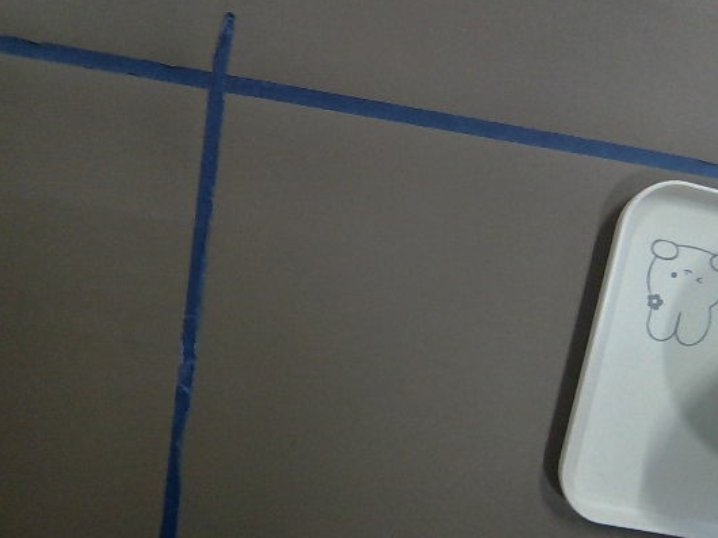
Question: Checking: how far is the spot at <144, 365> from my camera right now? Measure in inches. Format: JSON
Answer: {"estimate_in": 14.9}

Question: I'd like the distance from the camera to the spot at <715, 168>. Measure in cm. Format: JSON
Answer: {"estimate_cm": 39.3}

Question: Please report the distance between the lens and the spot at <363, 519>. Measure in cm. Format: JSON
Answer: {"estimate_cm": 39.8}

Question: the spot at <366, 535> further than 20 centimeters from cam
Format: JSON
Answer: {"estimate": true}

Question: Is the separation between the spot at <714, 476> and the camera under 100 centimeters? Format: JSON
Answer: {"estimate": true}

